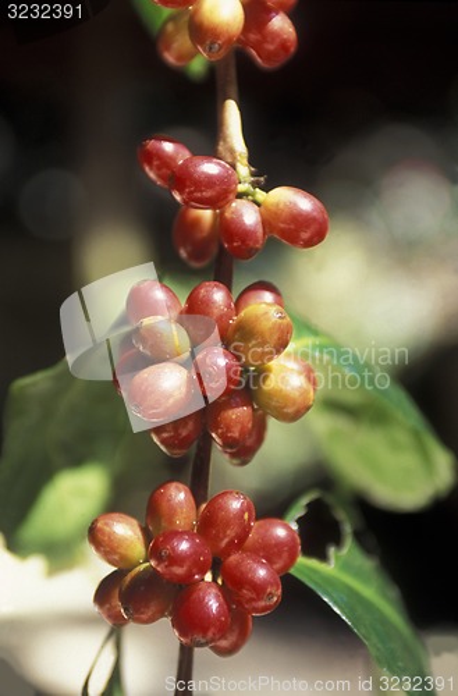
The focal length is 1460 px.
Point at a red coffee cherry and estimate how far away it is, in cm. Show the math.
Location: (227, 522)
Endpoints: (215, 554), (237, 490)
Size in pixels = sqrt((237 - 215)^2 + (554 - 490)^2) = 68 px
Real size ≈ 1.5 cm
Depth = focal length * real size / size in pixels = 1460 * 1.5 / 68 = 32.2 cm
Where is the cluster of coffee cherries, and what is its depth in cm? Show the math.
Location: (194, 565)
Endpoints: (93, 549), (288, 568)
Size in pixels = sqrt((288 - 93)^2 + (568 - 549)^2) = 196 px
Real size ≈ 4.4 cm
Depth = focal length * real size / size in pixels = 1460 * 4.4 / 196 = 32.8 cm
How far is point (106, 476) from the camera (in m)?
0.42
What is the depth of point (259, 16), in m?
0.35
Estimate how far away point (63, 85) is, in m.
0.41
